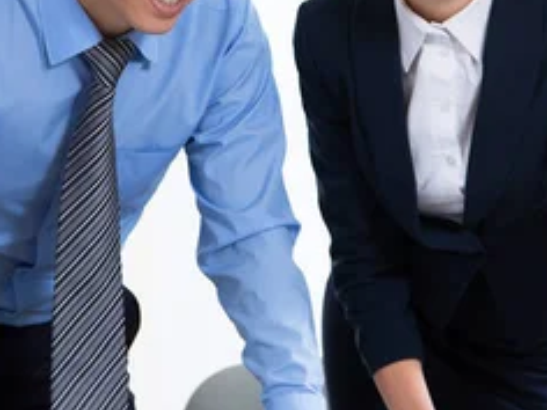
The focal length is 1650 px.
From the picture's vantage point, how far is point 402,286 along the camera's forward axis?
2247mm

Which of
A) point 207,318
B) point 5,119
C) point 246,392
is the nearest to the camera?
point 5,119

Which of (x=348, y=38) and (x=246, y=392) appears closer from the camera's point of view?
(x=348, y=38)

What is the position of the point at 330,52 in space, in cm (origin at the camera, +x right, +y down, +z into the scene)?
(8, -21, 226)

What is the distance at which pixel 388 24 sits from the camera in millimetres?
2249

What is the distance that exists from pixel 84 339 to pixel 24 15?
1.51 feet

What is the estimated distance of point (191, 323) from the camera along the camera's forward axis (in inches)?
154

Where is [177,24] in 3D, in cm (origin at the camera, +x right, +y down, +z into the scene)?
(-13, -25, 226)

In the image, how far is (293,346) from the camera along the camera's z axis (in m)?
2.21

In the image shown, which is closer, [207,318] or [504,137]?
[504,137]

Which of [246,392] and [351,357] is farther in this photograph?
[246,392]

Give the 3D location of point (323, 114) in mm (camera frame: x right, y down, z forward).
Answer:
(69, -126, 2286)

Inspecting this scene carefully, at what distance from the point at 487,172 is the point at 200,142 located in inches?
15.9

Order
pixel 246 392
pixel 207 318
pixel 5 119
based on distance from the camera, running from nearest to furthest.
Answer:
pixel 5 119
pixel 246 392
pixel 207 318

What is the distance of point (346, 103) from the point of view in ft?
7.43

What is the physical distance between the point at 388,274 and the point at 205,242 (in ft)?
0.85

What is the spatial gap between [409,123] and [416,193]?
10 centimetres

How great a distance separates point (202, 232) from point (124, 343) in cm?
31

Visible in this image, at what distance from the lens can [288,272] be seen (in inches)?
89.7

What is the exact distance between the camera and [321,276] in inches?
164

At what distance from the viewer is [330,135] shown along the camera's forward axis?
2.28 meters

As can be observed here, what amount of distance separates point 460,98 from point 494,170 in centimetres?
12

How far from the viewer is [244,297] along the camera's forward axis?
2.27 m
